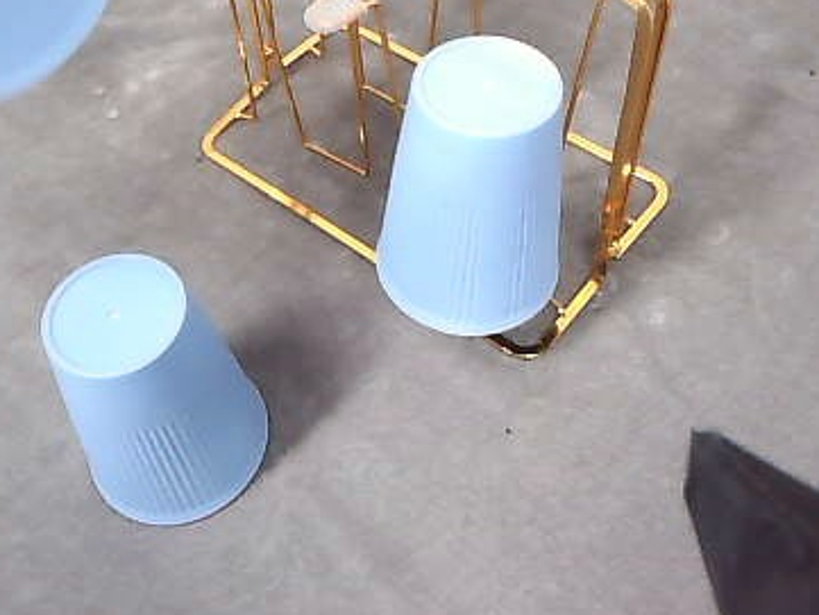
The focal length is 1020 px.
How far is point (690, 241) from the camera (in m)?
0.503
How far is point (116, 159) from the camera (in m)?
0.582
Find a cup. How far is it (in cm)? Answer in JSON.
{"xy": [470, 221], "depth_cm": 38.6}
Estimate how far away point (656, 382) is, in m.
0.460
